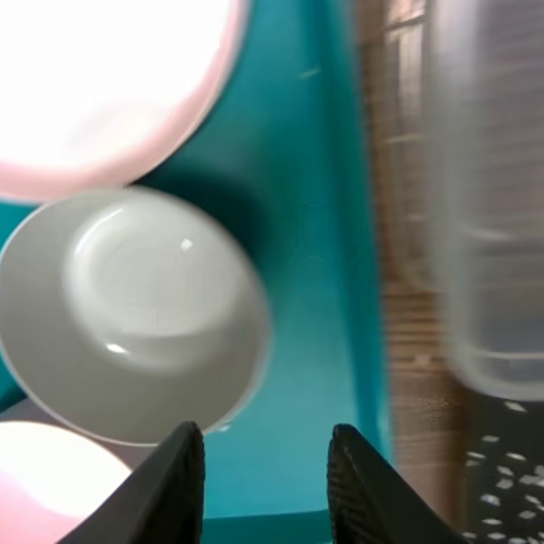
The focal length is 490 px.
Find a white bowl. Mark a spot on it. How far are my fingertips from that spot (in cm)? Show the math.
Where the fingertips would meet: pixel (262, 450), depth ≈ 9.5 cm
White bowl: pixel (127, 302), depth ≈ 24.9 cm
Forward = object depth - fingertip depth = 24.9 - 9.5 = 15.4 cm
Right of the fingertips ≈ -6.8 cm
Down from the fingertips ≈ -1.8 cm
Distance = √(forward² + right² + down²) = √(15.4² + (-6.8)² + (-1.8)²) = 16.9 cm
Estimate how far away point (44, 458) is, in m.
0.284
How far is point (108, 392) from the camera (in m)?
0.243
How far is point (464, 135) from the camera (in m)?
0.208
